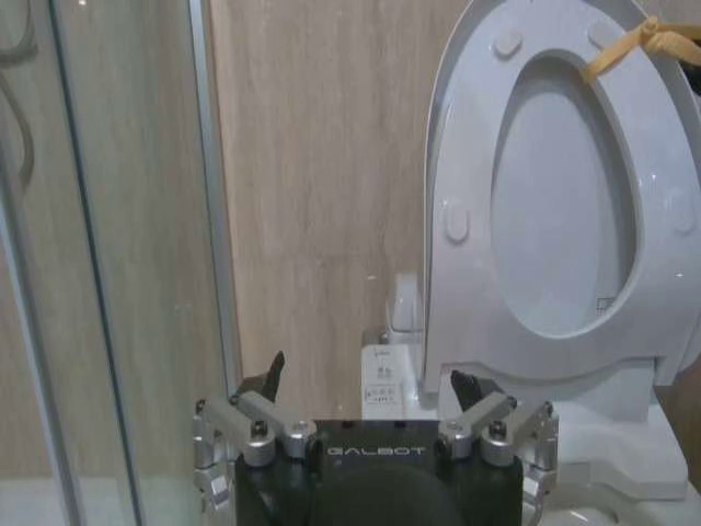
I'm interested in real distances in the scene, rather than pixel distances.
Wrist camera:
what is distance between the point at (390, 254) and the point at (214, 80)
0.499m.
Is the point at (611, 197) more distant from the camera than 0.2m?
Yes.
Depth to the point at (348, 189), please.
0.840m.
In this picture, how far from the camera is the point at (248, 265)?
0.872m.
i need the depth for the point at (390, 254)
0.862m.
does the point at (214, 80) sit closer to the lens than the point at (399, 410) does
No.
How far from the camera would you say the point at (657, 83) is?
0.470m.
